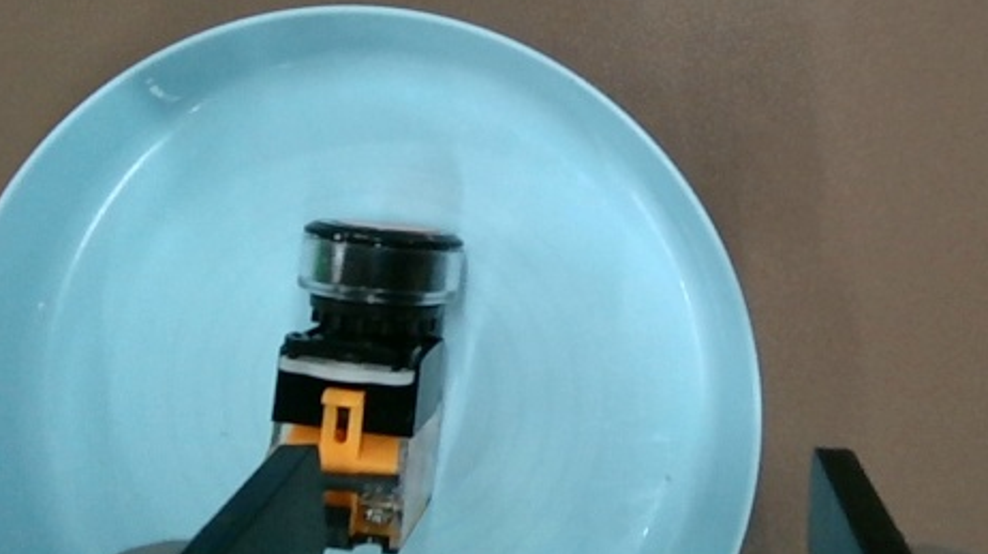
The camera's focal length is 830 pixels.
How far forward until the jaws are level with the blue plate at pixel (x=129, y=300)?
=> That'd be 4.0 cm.
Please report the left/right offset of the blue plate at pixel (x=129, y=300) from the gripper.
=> 11.0 cm to the left or so.
